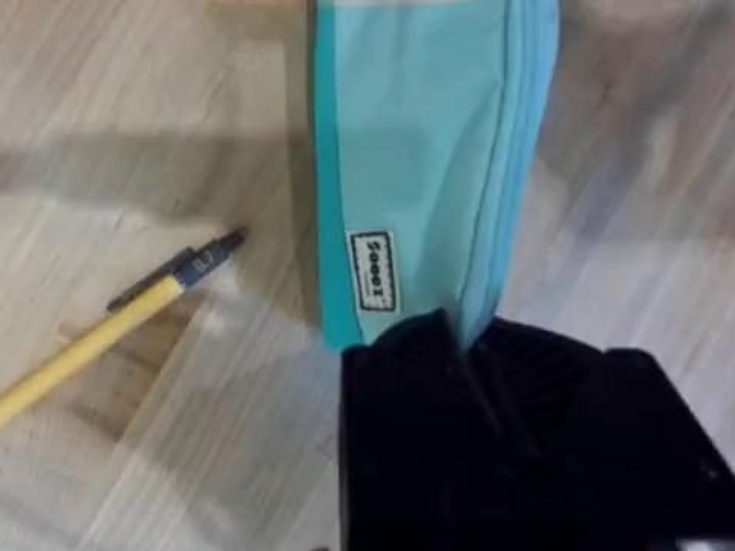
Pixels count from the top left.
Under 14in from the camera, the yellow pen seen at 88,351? yes
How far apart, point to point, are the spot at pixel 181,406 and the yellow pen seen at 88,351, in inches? 1.9
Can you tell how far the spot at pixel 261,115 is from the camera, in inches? 9.7
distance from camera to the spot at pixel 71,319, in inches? 9.0
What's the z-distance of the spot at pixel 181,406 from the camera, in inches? 9.7
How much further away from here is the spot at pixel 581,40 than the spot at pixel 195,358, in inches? 1.8
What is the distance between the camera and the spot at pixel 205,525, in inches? 9.9
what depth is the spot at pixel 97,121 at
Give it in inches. 8.9
